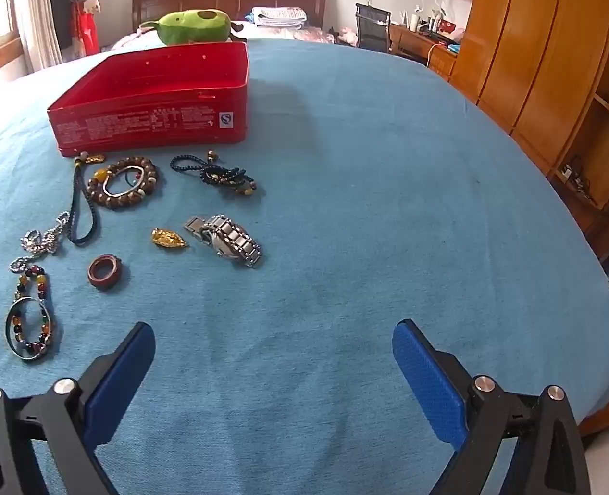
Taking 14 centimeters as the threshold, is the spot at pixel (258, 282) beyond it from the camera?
Yes.
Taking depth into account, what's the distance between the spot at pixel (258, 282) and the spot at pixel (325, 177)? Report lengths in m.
Around 0.140 meters.
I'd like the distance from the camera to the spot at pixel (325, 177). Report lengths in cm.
Around 29.7 centimeters.
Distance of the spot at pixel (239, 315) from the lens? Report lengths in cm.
Around 19.3 centimeters.
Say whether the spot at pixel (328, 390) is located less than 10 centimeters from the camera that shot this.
No.
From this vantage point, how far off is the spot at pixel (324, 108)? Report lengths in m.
Around 0.401 meters.
